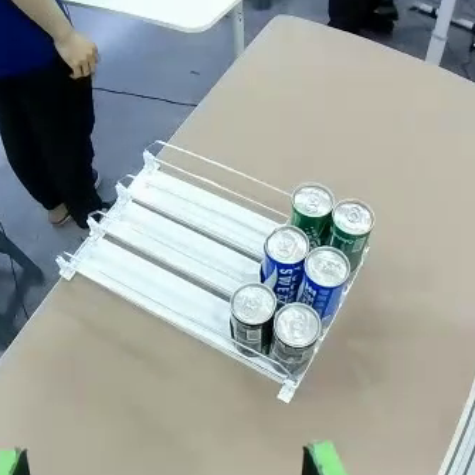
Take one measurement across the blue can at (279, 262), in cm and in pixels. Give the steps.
Actual size ≈ 4.5 cm
Edges: (264, 260), (303, 267)
Apparent size = sqrt((303 - 264)^2 + (267 - 260)^2) = 40 px
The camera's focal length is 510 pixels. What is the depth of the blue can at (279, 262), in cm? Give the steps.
Depth = focal length * actual size / apparent size = 510 * 4.5 / 40 = 57.4 cm
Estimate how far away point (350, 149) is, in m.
0.791
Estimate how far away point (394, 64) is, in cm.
87.7
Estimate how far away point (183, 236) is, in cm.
75.3
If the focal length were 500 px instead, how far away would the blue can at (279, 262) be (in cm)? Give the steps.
Depth = focal length * actual size / apparent size = 500 * 4.5 / 40 = 56.2 cm
